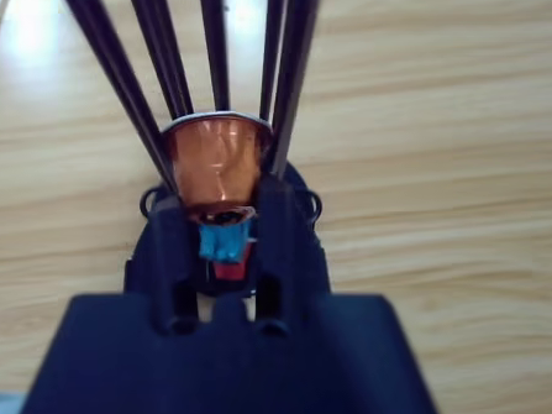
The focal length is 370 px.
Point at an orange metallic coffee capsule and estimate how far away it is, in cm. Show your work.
Position in the image: (217, 147)
Edge pixels: (214, 113), (223, 212)
Apparent span = sqrt((223 - 214)**2 + (212 - 113)**2) = 99 px
True span ~ 3.0 cm
Depth = focal length * true span / apparent span = 370 * 3.0 / 99 = 11.2 cm
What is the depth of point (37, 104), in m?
0.287
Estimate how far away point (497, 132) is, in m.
0.271
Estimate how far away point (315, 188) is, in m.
0.262
